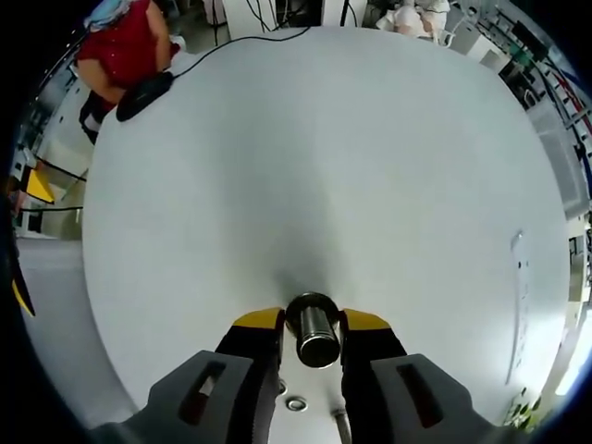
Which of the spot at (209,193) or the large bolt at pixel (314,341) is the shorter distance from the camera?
The large bolt at pixel (314,341)
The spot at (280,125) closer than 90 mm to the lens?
No
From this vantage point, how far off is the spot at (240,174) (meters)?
0.156 m
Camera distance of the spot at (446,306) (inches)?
5.4 in
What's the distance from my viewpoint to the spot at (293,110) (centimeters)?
16.8 cm
